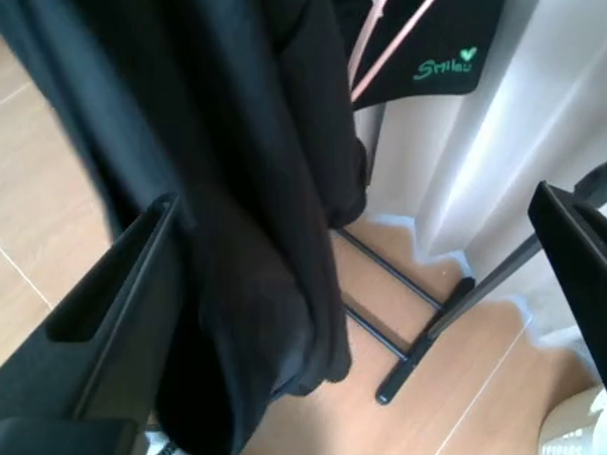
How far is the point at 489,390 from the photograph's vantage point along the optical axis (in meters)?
1.144

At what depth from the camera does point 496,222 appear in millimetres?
1014

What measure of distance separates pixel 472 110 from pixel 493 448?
838 mm

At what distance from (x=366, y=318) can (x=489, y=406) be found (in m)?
0.380

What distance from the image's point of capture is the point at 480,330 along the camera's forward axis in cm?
120.8

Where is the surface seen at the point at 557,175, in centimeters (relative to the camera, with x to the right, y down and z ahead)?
(43.4, -8.9, 74.3)

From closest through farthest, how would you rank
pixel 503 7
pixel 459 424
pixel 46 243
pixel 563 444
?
pixel 503 7 < pixel 563 444 < pixel 459 424 < pixel 46 243

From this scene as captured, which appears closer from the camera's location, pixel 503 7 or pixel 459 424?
pixel 503 7

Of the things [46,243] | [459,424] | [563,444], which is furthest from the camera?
[46,243]

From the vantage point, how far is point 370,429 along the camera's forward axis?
1.113 meters

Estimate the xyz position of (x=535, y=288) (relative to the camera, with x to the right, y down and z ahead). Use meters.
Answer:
(0.600, 0.157, 1.135)

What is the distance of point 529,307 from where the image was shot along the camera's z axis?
1203 mm

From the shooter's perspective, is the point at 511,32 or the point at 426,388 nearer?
the point at 511,32

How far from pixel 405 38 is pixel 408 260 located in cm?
80.5

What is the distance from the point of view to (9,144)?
147.4cm

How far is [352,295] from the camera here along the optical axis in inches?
49.65

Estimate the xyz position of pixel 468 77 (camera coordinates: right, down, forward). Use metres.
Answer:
(0.253, -0.230, 0.675)

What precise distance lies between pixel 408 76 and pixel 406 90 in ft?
0.112

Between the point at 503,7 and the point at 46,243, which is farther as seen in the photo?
the point at 46,243

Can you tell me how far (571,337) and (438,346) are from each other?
32.6 cm

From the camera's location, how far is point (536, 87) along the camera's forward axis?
0.629 meters

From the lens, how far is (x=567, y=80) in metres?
0.621

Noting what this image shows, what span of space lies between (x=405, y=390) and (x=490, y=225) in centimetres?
46.9
